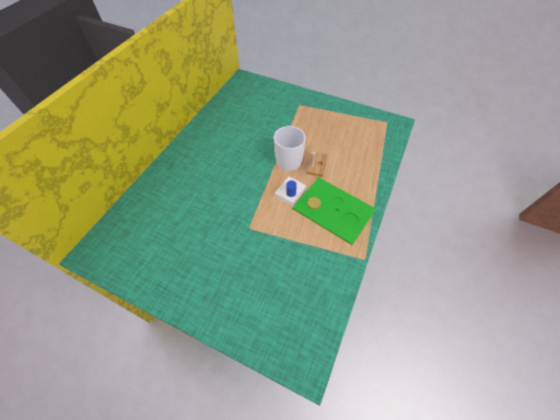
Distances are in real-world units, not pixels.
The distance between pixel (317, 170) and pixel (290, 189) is 0.150 m.
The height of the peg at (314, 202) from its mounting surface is 0.008 m.
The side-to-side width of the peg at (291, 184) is 0.032 m.
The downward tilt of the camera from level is 57 degrees.
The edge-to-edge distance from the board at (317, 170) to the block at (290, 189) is 0.053 m.
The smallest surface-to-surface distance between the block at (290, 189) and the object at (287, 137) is 0.037 m.
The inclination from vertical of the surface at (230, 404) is 90 degrees.
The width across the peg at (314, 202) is 0.039 m.
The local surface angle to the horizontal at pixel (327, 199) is 1 degree.
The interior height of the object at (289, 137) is 0.105 m.
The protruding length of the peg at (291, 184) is 0.044 m.
